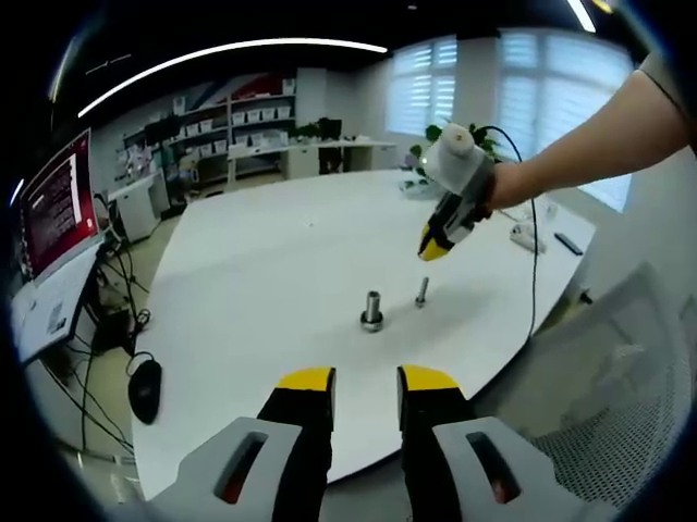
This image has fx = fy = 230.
Which one is deeper in the image, the white table located at (271, 261) or the stud located at (373, 309)? Answer: the white table
Report the depth value at point (512, 215). In inches, please. Answer: approximately 33.6 in
depth check: point (224, 220) beyond point (222, 181)? Yes or no? Answer: no
How far is point (195, 364) located from the stud located at (373, 309), in inches? Answer: approximately 11.9 in
Tell me the distance from the camera to point (377, 148). In inches, please. Answer: approximately 126.8 in
How far does the camera sit from point (319, 145), in inches? Answer: approximately 109.8 in
How far away does point (263, 161) sit from the point where this was shot, in inches? Answer: approximately 168.8 in
What's the distance from my viewpoint to point (195, 364), in inches? Answer: approximately 10.5 in
